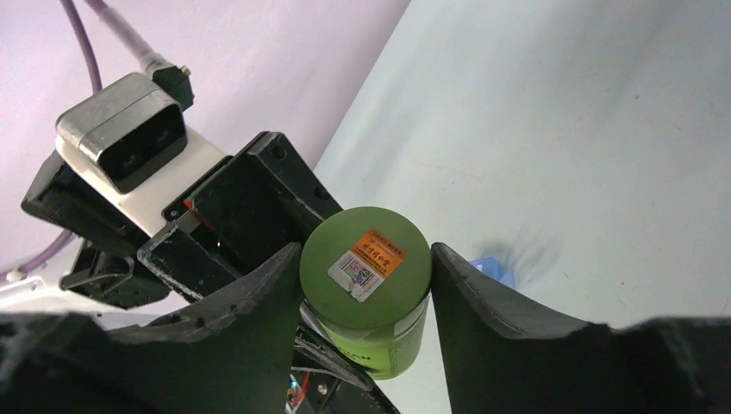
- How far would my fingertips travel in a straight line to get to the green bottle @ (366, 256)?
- I'd put it at 0.016 m.
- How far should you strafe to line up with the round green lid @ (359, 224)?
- Maybe 0.003 m to the left.
